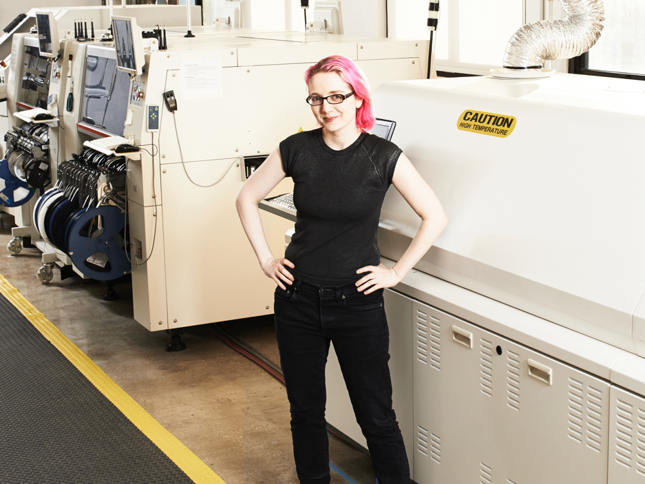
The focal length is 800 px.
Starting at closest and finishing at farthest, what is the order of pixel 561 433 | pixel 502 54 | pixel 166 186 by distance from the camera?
pixel 561 433 < pixel 166 186 < pixel 502 54

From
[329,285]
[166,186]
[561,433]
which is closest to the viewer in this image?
[561,433]

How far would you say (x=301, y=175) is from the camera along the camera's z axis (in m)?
2.16

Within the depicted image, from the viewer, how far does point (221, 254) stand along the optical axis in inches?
154

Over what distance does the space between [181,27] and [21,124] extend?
1.31 m

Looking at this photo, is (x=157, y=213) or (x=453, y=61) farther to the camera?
(x=453, y=61)

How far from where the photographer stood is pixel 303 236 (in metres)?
2.20

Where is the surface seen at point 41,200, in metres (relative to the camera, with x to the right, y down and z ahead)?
(-1.67, -0.25, 4.86)

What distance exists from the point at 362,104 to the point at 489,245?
51cm

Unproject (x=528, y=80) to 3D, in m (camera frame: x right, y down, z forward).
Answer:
(0.66, -0.52, 2.55)

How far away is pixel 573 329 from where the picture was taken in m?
1.79

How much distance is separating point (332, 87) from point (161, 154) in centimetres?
176

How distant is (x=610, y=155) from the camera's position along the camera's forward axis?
1782 mm

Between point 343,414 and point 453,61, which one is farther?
point 453,61

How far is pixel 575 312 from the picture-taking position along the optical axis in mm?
1767

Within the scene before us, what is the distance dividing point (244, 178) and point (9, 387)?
141cm

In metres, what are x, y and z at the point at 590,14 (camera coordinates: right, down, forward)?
(0.89, -0.76, 2.61)

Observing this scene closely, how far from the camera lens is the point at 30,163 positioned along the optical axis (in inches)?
201

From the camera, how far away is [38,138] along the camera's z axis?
526 centimetres

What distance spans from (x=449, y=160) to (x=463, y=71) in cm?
290

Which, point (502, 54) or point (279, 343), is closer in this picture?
point (279, 343)

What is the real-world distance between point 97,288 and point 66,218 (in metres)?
0.65

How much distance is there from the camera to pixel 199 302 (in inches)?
154
